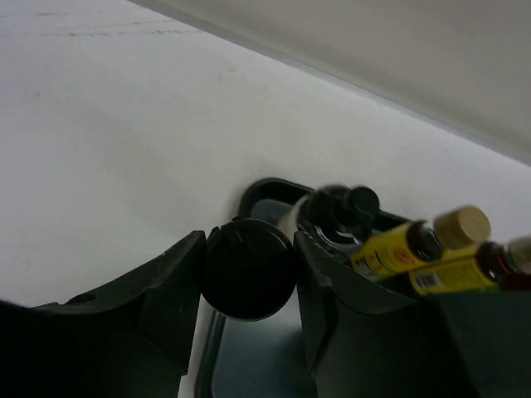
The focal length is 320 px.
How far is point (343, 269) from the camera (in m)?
0.097
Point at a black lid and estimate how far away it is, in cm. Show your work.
Location: (247, 274)
Edge pixels: (235, 317), (263, 221)
Span in the image = √((263 - 235)² + (317 - 221)²) = 100 px
Physical span ≈ 3.8 cm
Depth = focal length × physical span / span in the image = 320 × 3.8 / 100 = 12.2 cm
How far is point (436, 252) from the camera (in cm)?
25.9
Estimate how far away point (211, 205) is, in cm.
34.2
